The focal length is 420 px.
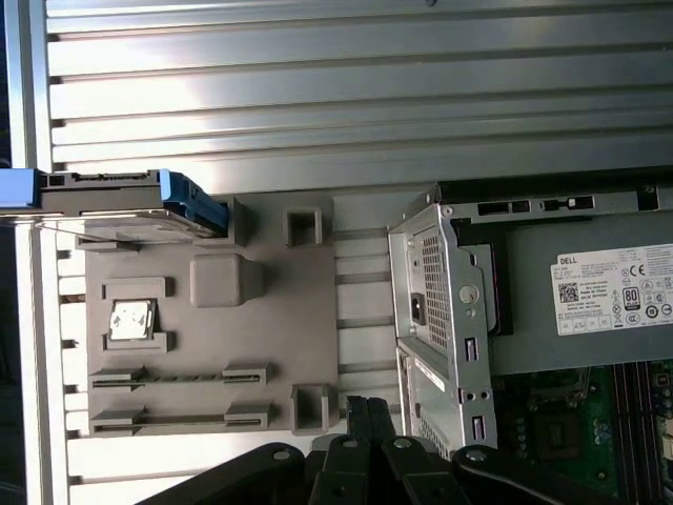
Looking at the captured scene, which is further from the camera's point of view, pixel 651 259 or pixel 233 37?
pixel 233 37

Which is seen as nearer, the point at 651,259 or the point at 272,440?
the point at 651,259

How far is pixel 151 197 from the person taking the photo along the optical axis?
0.216 m

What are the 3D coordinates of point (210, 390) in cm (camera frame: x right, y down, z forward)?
(-10.9, 11.5, 36.1)

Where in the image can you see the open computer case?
(442, 305)

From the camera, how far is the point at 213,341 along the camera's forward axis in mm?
362

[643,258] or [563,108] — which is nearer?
[643,258]

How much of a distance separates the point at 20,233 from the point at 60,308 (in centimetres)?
7.6

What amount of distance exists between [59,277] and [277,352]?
0.678 ft

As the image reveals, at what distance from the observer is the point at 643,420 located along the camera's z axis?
353 millimetres

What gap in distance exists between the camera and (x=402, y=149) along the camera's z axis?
0.378 metres

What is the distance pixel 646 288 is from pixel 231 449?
33.4cm

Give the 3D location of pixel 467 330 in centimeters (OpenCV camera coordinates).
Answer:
(6.4, 3.5, 20.2)

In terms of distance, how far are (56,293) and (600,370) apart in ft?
1.585

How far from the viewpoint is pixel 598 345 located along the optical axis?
0.716ft

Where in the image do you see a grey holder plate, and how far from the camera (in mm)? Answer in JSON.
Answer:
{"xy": [211, 348], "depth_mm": 362}

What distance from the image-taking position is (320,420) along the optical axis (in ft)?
1.101

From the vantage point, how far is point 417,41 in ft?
1.252

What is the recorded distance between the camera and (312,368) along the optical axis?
364mm

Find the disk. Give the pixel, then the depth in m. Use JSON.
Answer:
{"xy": [106, 182], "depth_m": 0.217}
